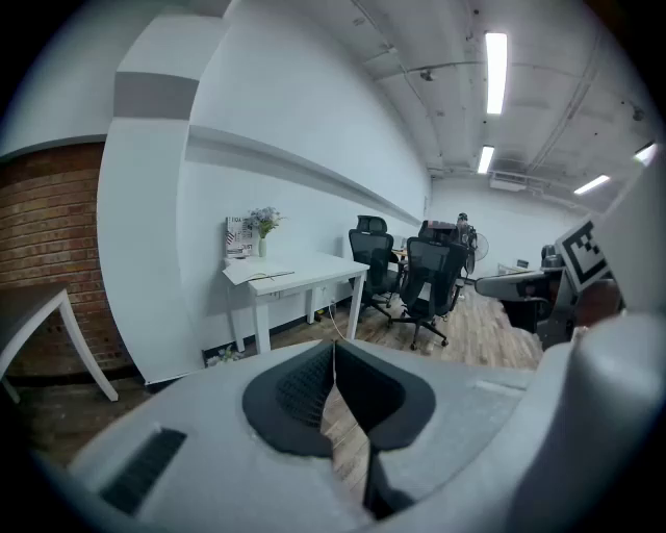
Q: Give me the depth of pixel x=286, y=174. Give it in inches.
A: About 42.4 in.
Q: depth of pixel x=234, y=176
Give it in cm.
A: About 81.9 cm.
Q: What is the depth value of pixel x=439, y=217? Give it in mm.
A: About 3951 mm.
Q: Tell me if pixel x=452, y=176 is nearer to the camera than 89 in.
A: No.
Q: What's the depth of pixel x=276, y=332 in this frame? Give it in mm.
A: About 1348 mm.
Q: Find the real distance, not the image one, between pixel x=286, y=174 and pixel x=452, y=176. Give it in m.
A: About 4.945 m.
